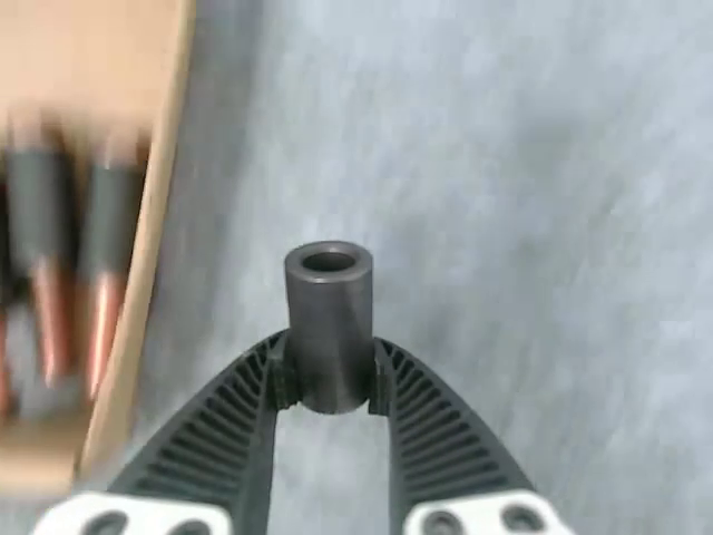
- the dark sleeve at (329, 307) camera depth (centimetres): 10.2
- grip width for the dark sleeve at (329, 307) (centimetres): 1.8
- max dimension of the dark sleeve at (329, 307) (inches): 1.5
